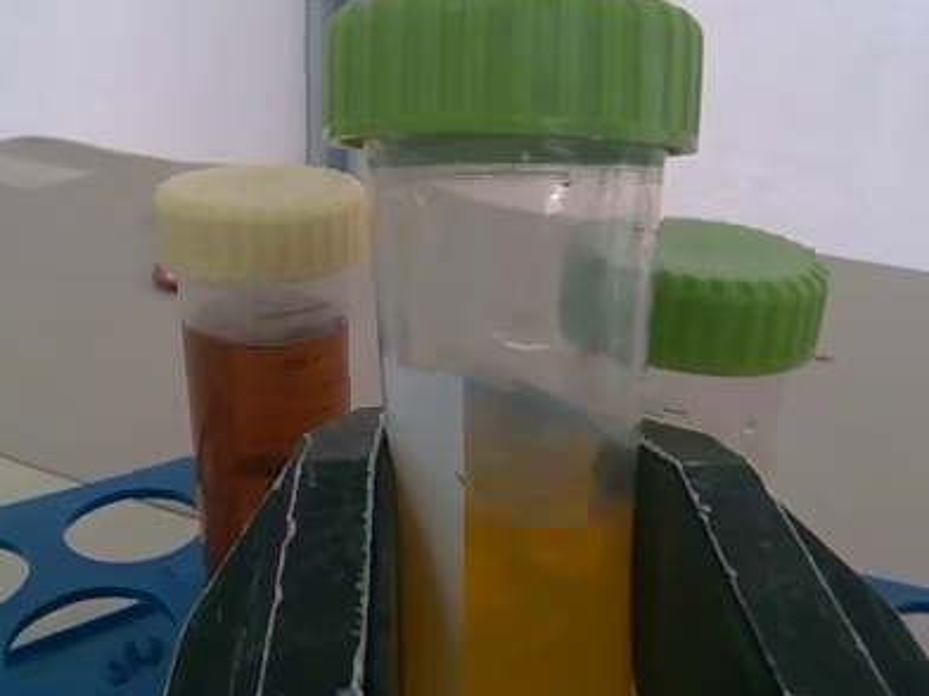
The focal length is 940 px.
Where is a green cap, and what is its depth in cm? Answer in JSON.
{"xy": [522, 55], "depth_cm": 6.9}
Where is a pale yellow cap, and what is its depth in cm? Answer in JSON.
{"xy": [233, 221], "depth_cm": 14.1}
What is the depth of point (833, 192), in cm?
78.2
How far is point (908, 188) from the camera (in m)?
0.757
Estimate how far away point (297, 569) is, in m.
0.065
